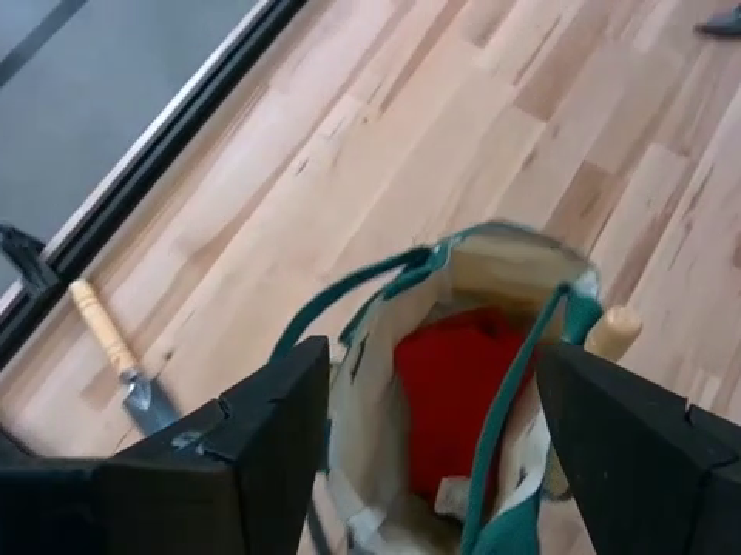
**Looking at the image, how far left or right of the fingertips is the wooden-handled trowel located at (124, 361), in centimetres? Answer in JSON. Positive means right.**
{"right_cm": -22.0}

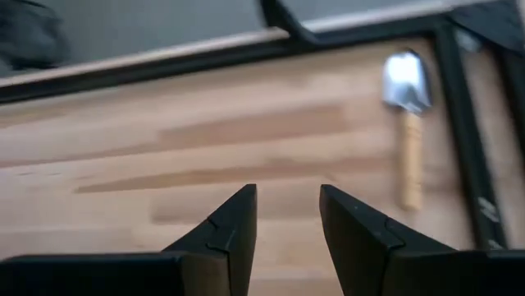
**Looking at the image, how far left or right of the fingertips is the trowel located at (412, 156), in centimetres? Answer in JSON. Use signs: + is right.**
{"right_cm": 13.1}

